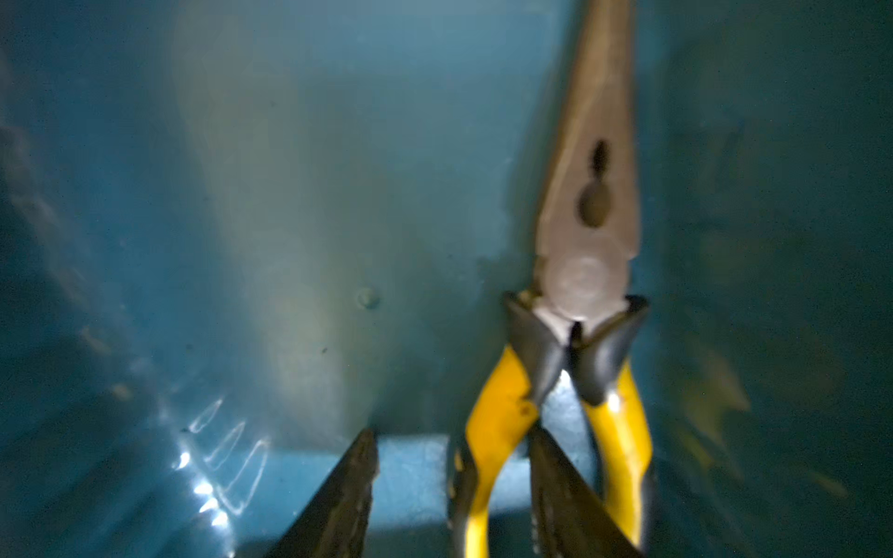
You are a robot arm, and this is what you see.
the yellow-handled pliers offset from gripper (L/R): right by 3.1 cm
